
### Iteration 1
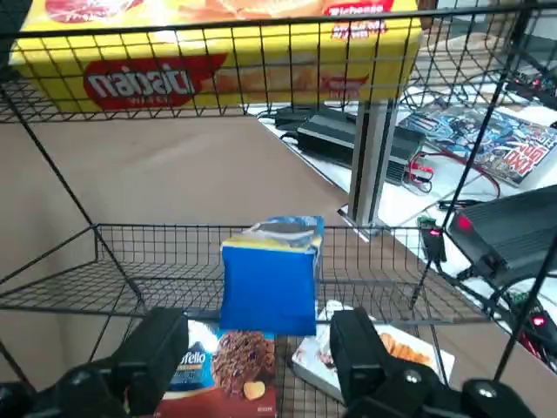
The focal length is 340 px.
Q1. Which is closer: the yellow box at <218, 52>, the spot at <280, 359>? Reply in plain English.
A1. The closer one is the yellow box at <218, 52>.

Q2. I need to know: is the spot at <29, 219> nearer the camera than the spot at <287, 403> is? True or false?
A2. False

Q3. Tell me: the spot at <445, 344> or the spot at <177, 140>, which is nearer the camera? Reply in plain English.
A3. The spot at <445, 344> sits closer.

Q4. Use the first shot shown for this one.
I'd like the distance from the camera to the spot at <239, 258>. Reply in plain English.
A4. 19.7 centimeters from the camera.


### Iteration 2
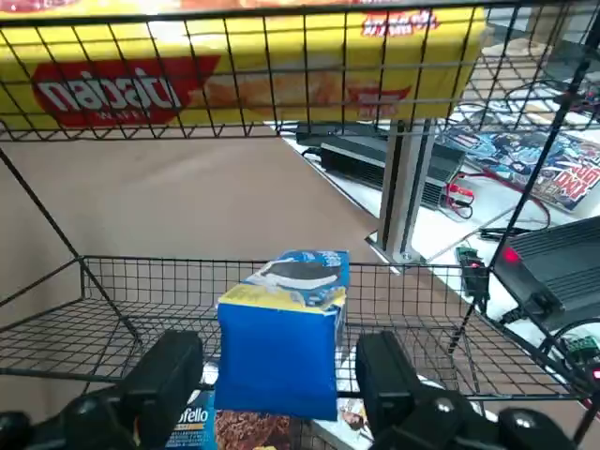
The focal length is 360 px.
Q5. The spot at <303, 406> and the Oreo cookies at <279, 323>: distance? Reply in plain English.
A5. Close to 3.9 centimeters.

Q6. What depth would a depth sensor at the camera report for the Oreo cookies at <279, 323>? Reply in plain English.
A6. Around 16.1 centimeters.

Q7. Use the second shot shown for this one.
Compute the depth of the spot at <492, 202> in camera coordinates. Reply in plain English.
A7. 62.9 centimeters.

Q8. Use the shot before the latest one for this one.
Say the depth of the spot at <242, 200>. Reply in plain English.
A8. 65.1 centimeters, roughly.

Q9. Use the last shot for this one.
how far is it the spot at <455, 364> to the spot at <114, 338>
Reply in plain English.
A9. About 43.2 centimeters apart.

